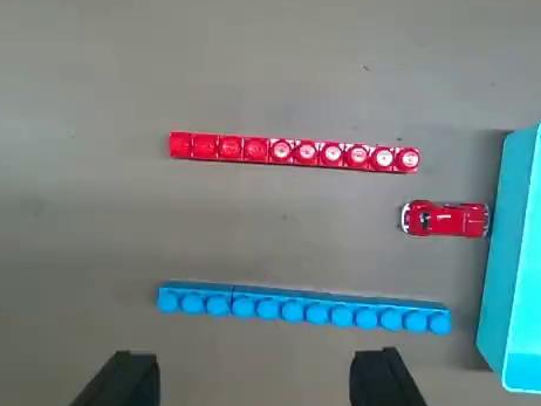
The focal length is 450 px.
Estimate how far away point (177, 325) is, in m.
0.625
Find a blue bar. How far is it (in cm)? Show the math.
Location: (305, 308)
Endpoints: (156, 295), (451, 318)
Apparent size = sqrt((451 - 156)^2 + (318 - 295)^2) = 296 px
True size: about 37.4 cm
Depth = focal length * true size / apparent size = 450 * 37.4 / 296 = 56.9 cm
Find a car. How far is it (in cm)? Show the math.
Location: (444, 220)
Endpoints: (400, 217), (488, 220)
Apparent size = sqrt((488 - 400)^2 + (220 - 217)^2) = 88 px
True size: about 11.2 cm
Depth = focal length * true size / apparent size = 450 * 11.2 / 88 = 57.3 cm
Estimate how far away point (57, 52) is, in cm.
59.0
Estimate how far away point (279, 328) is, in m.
0.624
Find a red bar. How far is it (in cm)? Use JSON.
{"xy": [295, 151], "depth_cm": 54.7}
